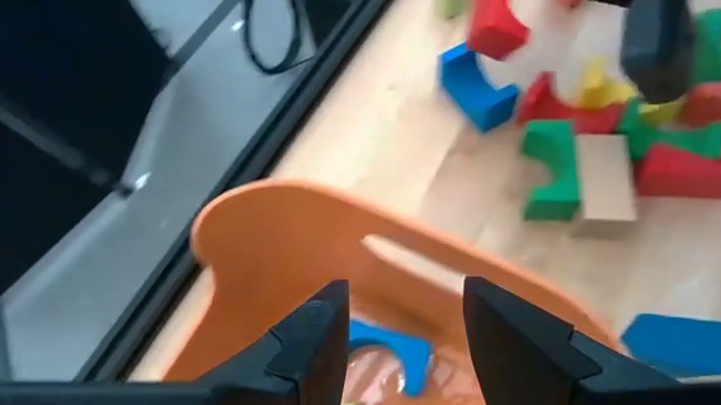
Looking from the camera, should the label 'the blue block at (486, 103) is on the right of the long red wooden block at (678, 173)' be rejected? yes
Suppose the blue block at (486, 103) stays put and the gripper edges right from the camera's view. Does the gap between them shrink? yes
